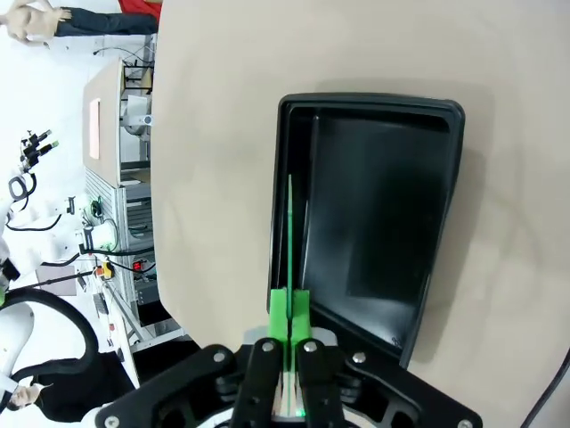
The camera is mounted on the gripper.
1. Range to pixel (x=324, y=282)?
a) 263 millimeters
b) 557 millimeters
a
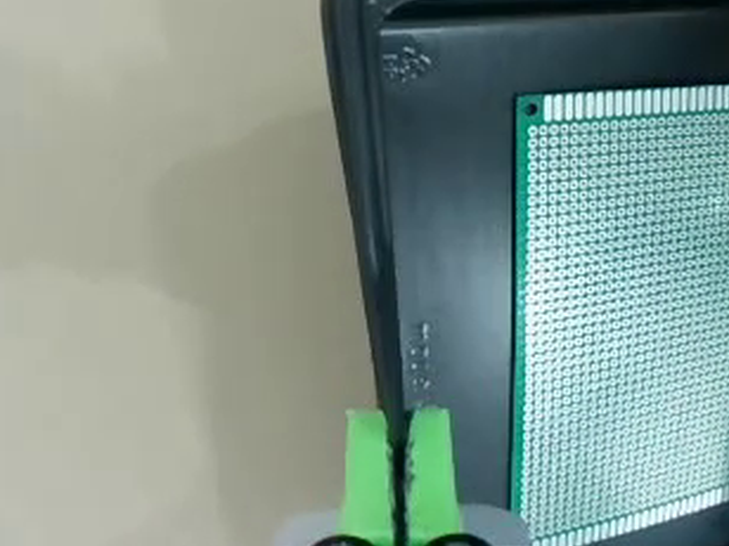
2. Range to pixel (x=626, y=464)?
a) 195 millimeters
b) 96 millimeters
a
